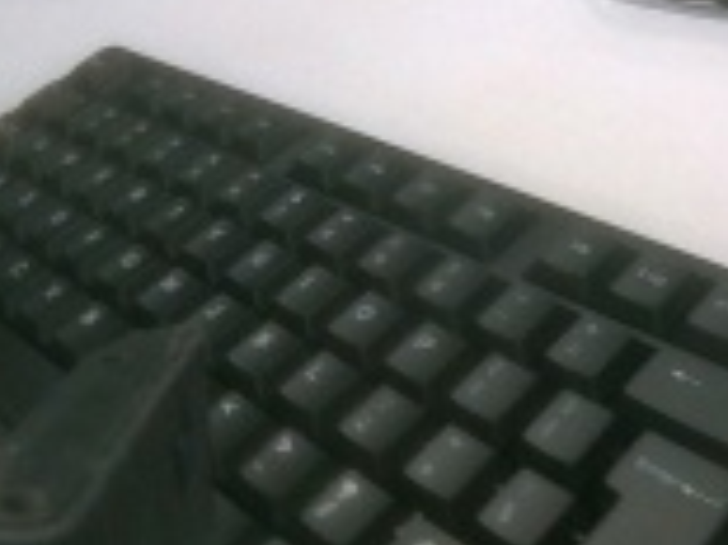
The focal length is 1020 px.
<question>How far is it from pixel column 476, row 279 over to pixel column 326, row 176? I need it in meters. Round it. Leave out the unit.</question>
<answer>0.06</answer>
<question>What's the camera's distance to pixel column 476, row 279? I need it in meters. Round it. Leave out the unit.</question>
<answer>0.23</answer>
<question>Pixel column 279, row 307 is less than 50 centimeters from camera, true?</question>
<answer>Yes.</answer>
